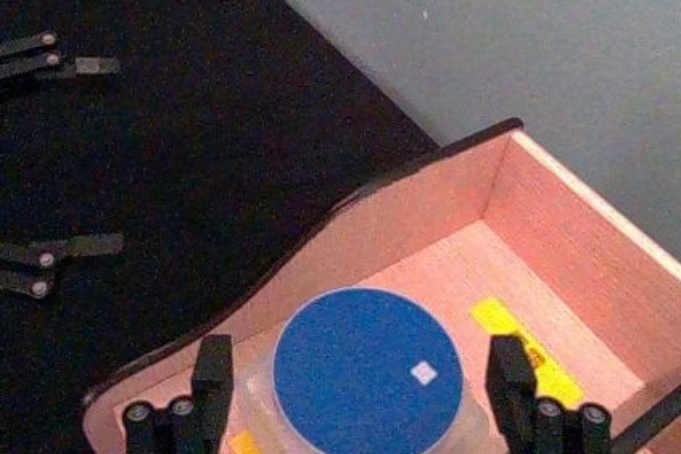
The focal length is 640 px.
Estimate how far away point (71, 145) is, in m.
0.425
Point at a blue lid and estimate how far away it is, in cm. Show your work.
Pixel: (369, 379)
Endpoints: (274, 377), (461, 377)
Apparent span = 461 - 274 = 187 px
Real span ≈ 5.0 cm
Depth = focal length * real span / apparent span = 640 * 5.0 / 187 = 17.1 cm
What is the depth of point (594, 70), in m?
0.322
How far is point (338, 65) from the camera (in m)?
0.512
